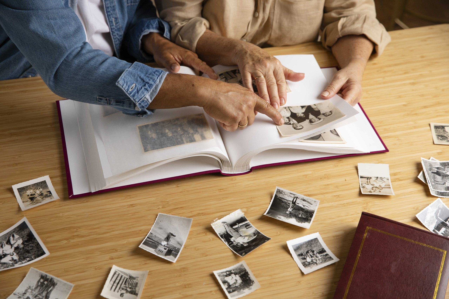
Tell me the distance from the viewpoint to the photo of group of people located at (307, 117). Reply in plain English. In this image, the depth of the photo of group of people located at (307, 117) is roughly 31 inches.
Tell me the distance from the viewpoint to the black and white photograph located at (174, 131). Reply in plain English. In this image, the depth of the black and white photograph located at (174, 131) is roughly 29 inches.
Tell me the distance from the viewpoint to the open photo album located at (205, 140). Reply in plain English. In this image, the depth of the open photo album located at (205, 140) is roughly 29 inches.
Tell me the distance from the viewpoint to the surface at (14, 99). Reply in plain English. In this image, the depth of the surface at (14, 99) is roughly 34 inches.
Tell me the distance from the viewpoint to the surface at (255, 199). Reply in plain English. In this image, the depth of the surface at (255, 199) is roughly 28 inches.
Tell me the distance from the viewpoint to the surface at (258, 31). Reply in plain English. In this image, the depth of the surface at (258, 31) is roughly 41 inches.
